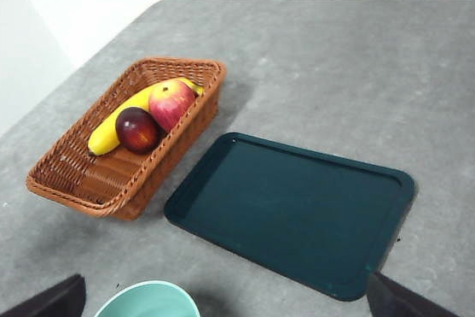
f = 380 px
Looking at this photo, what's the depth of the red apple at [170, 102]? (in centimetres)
53.2
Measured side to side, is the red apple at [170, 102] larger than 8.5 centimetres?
No.
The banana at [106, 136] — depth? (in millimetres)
565
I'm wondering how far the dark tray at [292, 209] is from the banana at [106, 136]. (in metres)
0.299
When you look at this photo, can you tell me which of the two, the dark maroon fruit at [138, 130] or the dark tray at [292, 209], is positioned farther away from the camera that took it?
dark maroon fruit
